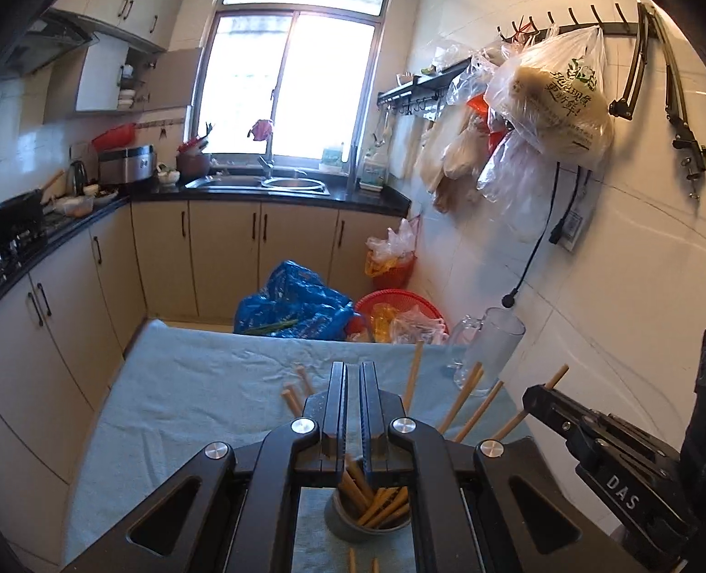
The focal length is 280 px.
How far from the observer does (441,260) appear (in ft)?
3.36

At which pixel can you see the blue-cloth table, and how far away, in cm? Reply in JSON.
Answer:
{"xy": [182, 404], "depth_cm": 32.5}

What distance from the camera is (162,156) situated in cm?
137.7

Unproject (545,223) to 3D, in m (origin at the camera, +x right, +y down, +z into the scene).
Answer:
(0.435, -0.147, 0.516)

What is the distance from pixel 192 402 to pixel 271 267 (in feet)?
3.56

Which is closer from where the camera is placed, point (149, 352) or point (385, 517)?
point (385, 517)

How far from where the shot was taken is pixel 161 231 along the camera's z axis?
3.807 feet

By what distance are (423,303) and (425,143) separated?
66.2 centimetres

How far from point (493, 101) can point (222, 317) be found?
5.102 ft

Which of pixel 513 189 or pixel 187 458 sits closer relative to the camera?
pixel 187 458

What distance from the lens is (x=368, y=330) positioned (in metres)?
0.79

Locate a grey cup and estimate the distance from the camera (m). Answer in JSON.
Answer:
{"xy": [356, 527], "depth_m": 0.172}

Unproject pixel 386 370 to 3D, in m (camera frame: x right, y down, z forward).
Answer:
(0.059, 0.149, 0.482)

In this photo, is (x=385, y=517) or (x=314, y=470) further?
(x=385, y=517)

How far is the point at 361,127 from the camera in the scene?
159.3cm

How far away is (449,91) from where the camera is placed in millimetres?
647

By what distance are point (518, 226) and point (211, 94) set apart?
191.3 cm

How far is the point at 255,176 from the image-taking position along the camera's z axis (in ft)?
5.03

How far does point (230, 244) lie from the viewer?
1277 mm
